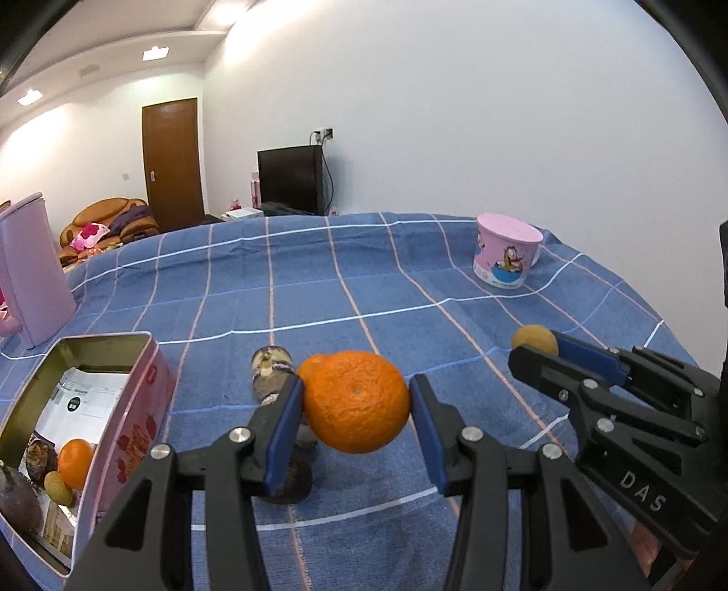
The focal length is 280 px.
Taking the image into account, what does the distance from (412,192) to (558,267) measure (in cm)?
99.4

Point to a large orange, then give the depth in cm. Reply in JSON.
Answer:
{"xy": [356, 403], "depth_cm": 10.2}

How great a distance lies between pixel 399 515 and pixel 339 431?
0.249 feet

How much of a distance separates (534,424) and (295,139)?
207.1 cm

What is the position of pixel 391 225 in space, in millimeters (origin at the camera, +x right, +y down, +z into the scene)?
(54, -129, 406)

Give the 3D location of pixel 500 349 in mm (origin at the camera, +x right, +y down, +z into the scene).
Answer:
(133, 36, 232)

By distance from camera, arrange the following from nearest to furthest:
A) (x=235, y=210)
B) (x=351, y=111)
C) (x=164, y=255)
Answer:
(x=164, y=255) → (x=351, y=111) → (x=235, y=210)

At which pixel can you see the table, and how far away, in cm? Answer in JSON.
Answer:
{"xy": [364, 282], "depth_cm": 35.0}

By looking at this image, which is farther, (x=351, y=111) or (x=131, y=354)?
(x=351, y=111)

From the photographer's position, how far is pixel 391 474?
144mm

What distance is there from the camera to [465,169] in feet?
3.169

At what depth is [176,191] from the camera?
3.237m

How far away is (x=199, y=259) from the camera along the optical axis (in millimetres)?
346

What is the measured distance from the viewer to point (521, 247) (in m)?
0.311

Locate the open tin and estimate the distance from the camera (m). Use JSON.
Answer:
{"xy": [137, 391], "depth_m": 0.137}

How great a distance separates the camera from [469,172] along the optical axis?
0.959 m

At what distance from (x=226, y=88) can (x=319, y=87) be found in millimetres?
1874

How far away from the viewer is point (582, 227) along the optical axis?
69.3cm

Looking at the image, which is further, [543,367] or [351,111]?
[351,111]

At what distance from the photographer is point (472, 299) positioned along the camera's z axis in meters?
0.317
